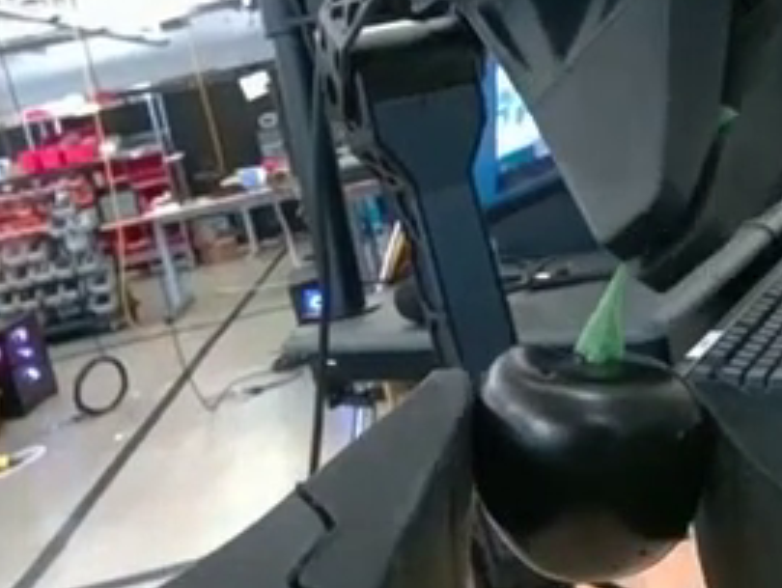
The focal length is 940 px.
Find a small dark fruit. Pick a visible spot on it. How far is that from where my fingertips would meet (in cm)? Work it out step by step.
Where the fingertips would meet: at (581, 415), depth ~ 11.0 cm
Small dark fruit: at (583, 462), depth ~ 8.6 cm
Ahead = object depth - fingertip depth = 8.6 - 11.0 = -2.4 cm
Right of the fingertips ~ -0.2 cm
Down from the fingertips ~ 0.0 cm
Distance = sqrt(ahead**2 + right**2 + down**2) = sqrt((-2.4)**2 + (-0.2)**2 + 0.0**2) = 2.4 cm
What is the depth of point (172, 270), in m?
5.17
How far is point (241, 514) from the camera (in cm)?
293.1
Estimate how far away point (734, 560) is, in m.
0.09
